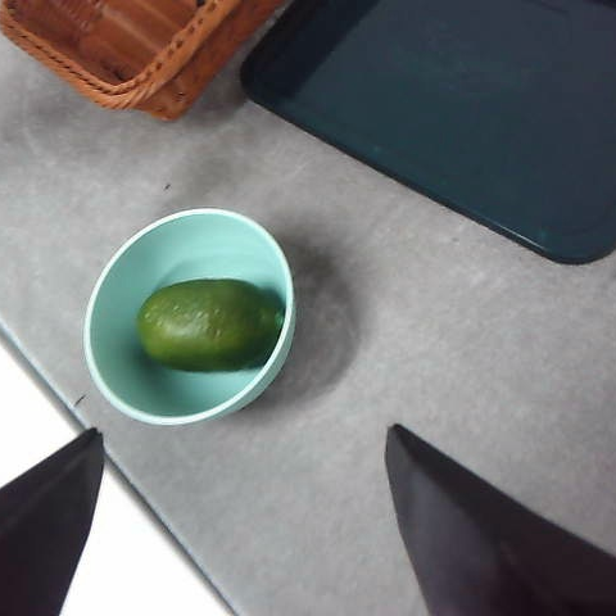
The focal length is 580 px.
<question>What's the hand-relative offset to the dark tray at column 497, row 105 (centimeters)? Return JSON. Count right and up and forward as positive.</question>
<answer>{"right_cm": 14.6, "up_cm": 5.9, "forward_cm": 25.1}</answer>
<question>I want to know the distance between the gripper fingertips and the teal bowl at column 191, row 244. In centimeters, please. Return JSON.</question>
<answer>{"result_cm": 23.4}</answer>
